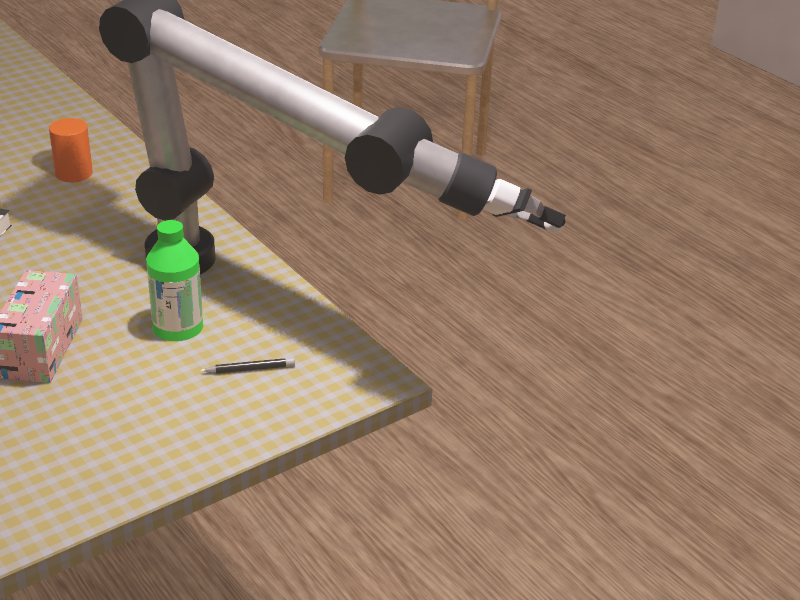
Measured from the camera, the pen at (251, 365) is 1.54 m away.
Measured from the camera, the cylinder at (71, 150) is 1.87 m away.
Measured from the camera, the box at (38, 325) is 1.49 m away.
